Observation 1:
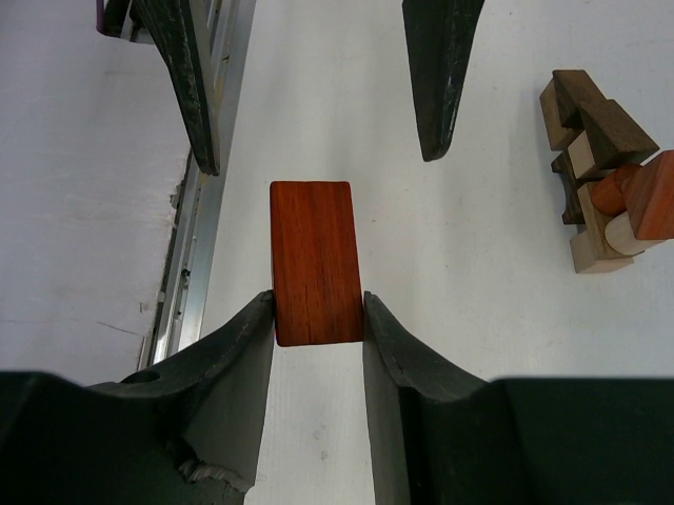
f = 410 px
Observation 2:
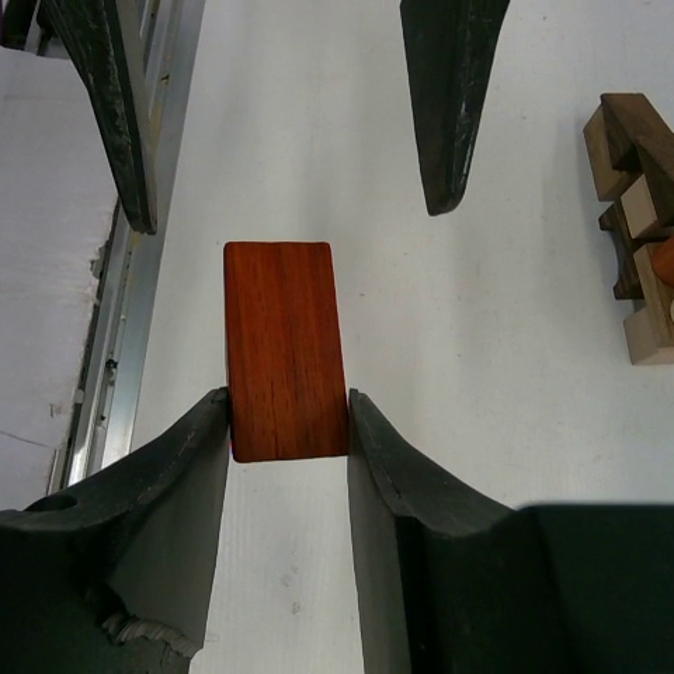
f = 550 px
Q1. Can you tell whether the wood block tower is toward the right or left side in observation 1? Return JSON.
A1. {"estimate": "right"}

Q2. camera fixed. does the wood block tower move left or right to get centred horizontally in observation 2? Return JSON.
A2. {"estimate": "left"}

